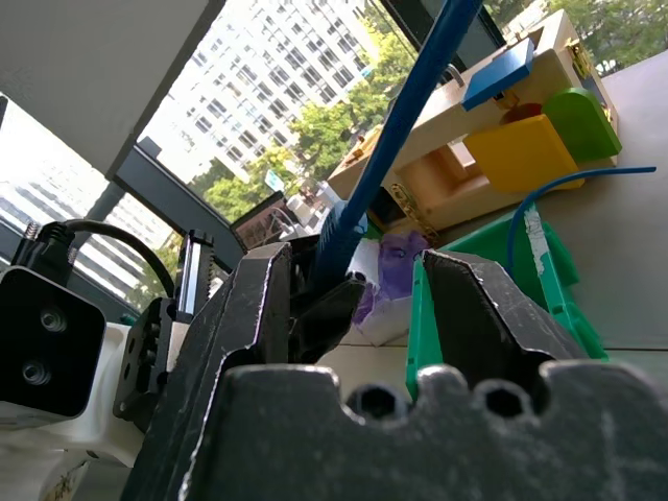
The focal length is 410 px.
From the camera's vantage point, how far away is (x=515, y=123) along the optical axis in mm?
403

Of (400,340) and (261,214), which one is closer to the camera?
(400,340)

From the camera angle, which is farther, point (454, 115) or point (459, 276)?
point (454, 115)

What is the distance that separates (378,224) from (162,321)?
0.494 metres

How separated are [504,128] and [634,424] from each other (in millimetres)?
411

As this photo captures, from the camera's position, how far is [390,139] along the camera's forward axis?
0.087m

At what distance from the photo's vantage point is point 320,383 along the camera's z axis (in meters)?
0.062

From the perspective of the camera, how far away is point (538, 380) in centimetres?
6.3

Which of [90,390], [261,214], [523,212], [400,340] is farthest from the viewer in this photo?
[261,214]

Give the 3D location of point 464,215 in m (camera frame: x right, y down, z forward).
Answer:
(0.182, -0.046, 0.549)

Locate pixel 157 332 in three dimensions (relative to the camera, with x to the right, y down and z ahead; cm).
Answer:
(-6.6, 3.2, 15.9)

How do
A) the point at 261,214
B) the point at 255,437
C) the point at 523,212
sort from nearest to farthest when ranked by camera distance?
the point at 255,437, the point at 523,212, the point at 261,214

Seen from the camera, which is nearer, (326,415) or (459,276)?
(326,415)

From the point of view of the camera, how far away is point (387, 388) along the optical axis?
0.061 meters

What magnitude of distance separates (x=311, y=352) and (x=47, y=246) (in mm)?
113

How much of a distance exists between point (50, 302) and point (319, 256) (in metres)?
0.095

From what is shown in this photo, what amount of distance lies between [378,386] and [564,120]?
16.69 inches

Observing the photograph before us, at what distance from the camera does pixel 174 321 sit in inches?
6.46

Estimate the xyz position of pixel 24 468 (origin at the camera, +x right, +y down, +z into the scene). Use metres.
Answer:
(-0.118, 0.085, 0.161)

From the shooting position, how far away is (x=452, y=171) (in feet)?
1.971

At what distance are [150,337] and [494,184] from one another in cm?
43.0

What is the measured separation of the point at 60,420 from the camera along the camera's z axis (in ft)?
0.460

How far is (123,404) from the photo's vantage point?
15.2 cm
